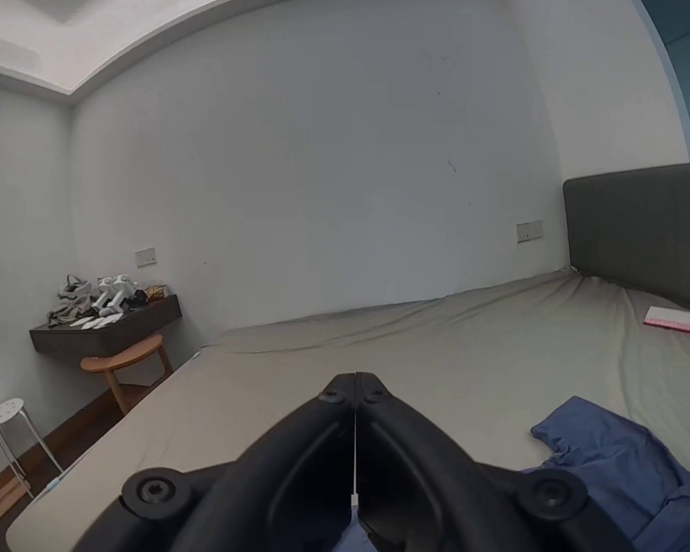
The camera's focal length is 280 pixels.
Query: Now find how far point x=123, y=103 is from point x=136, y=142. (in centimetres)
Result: Around 38 centimetres, point to point.
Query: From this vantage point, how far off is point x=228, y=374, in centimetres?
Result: Around 99 centimetres.
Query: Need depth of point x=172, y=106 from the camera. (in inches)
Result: 50 inches, roughly.
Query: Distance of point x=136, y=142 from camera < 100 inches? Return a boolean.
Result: True
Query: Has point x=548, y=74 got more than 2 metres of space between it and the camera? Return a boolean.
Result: False
